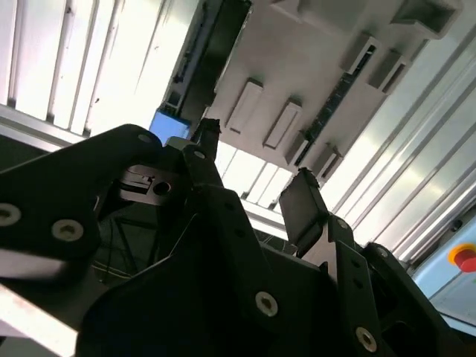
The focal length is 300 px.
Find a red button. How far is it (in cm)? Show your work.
Location: (465, 259)
Edges: (465, 249), (465, 271)
Apparent size = 271 - 249 = 22 px
Actual size ≈ 2.8 cm
Distance from the camera = focal length * actual size / apparent size = 300 * 2.8 / 22 = 38.2 cm
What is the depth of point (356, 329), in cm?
6.9
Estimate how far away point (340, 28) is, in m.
0.276
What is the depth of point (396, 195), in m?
0.381
